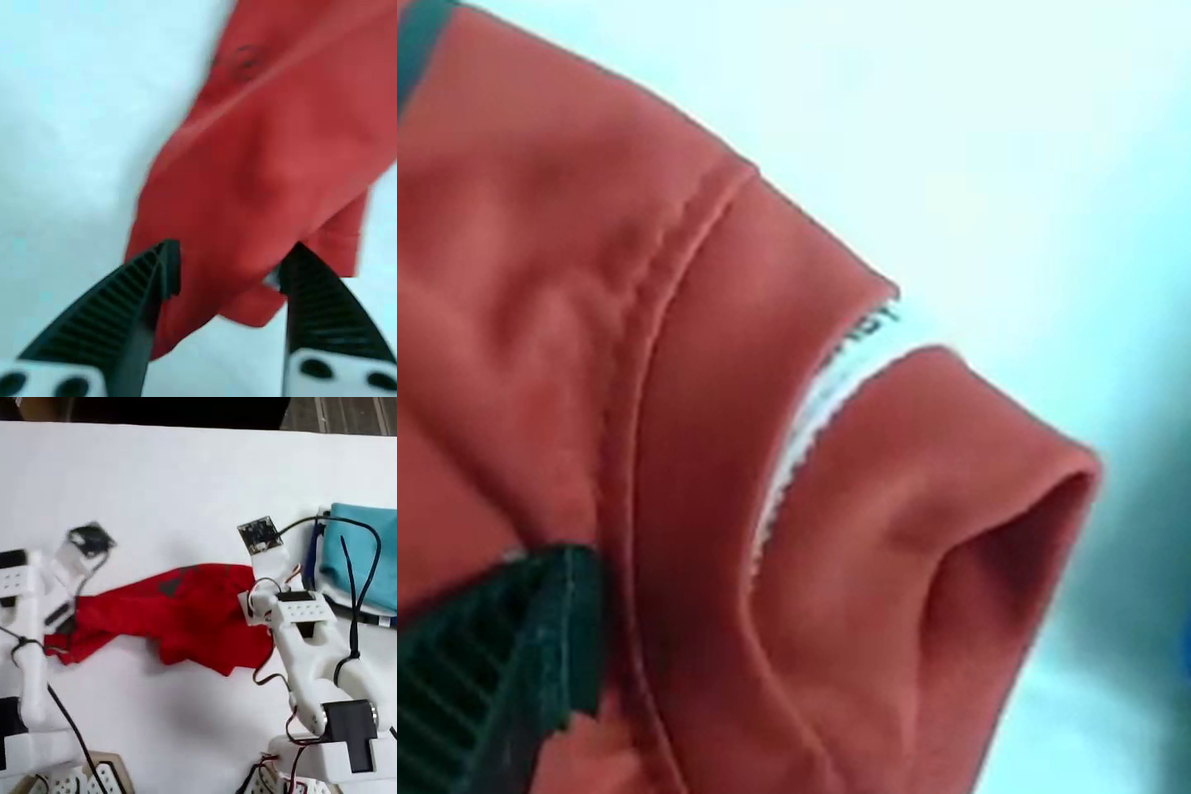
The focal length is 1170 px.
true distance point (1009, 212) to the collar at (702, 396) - 45 mm.
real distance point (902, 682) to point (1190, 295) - 59 mm.
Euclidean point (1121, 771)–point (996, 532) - 38 mm.
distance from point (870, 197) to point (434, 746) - 80 mm.
